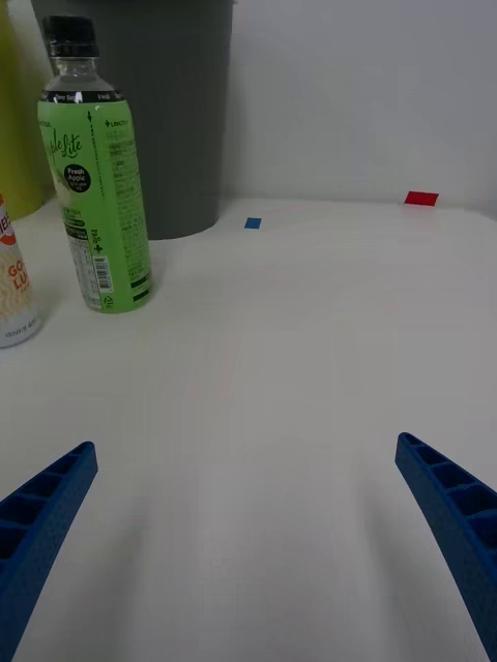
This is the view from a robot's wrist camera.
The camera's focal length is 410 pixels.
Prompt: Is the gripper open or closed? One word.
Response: Open

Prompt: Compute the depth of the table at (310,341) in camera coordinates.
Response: 32.9 centimeters

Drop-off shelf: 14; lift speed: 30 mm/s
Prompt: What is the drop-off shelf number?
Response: Shelf 14

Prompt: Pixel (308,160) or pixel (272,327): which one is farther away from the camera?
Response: Pixel (308,160)

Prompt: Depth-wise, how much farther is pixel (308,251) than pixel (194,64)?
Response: 7.8 centimeters

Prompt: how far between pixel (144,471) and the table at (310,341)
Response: 16.4 centimeters

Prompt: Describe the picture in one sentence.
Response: Two blue gripper fingers reach over a white surface, with a green bottle, a partly visible can, a dark grey container and a yellow object at the left, and small blue and red marks further back.

